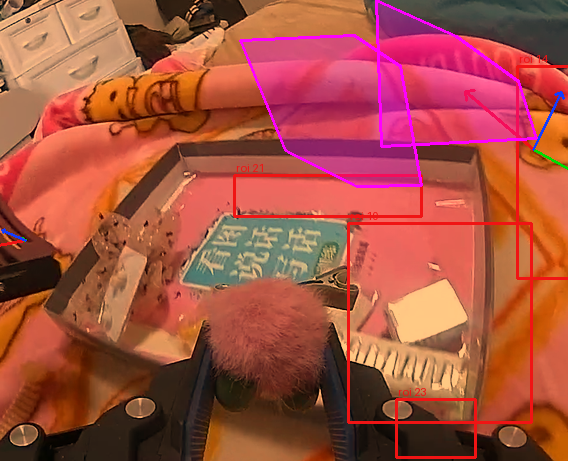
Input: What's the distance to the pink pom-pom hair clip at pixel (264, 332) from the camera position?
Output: 4.0 inches
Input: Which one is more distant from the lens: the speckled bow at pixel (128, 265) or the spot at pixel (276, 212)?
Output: The spot at pixel (276, 212)
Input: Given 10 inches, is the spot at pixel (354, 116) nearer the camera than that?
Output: No
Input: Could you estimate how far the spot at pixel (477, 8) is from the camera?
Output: 16.0 inches
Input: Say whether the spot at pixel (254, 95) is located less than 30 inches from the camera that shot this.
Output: Yes
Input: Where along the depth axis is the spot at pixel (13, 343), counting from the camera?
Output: 11.1 inches
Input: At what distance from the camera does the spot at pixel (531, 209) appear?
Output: 10.7 inches
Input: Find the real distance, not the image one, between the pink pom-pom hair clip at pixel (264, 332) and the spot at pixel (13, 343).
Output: 12.2 inches
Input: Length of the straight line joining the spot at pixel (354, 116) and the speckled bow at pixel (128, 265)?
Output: 11.7 inches
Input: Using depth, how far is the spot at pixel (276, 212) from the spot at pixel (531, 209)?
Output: 8.6 inches
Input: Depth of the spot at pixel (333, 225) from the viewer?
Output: 12.1 inches
